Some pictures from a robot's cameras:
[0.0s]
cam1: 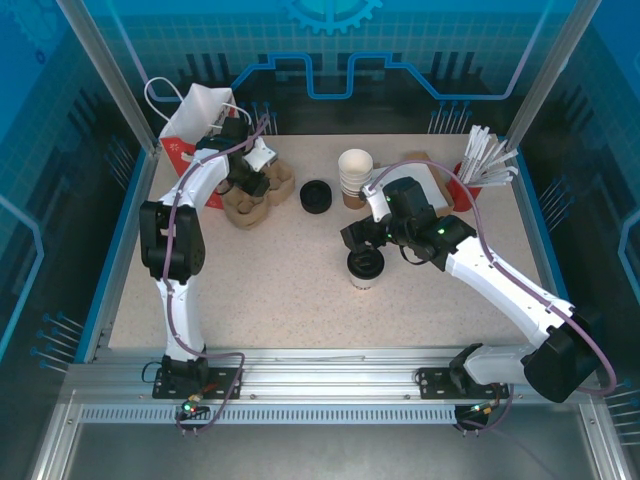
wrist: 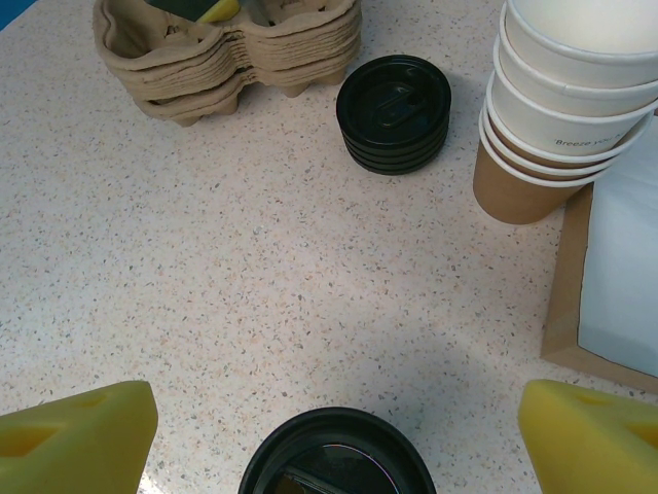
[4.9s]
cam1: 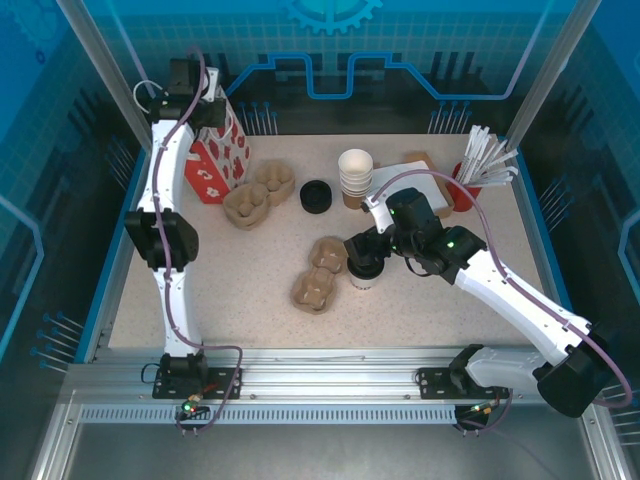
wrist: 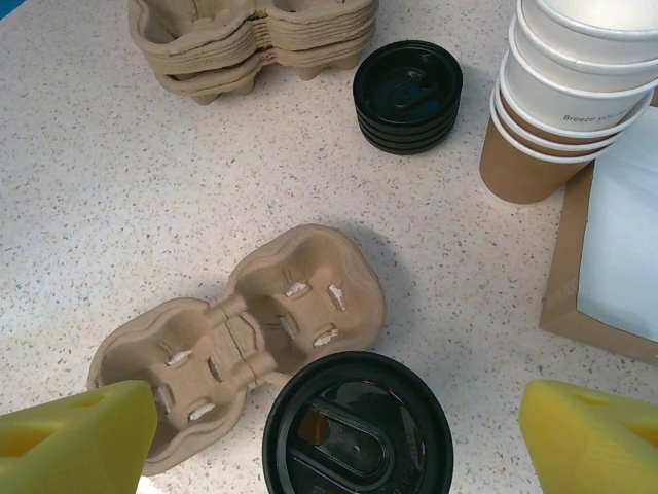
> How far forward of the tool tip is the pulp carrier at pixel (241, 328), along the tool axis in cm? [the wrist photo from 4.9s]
15.9
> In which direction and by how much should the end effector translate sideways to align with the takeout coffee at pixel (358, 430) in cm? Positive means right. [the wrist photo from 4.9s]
1.1
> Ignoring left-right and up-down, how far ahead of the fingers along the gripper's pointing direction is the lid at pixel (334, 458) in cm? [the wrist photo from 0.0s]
4.5
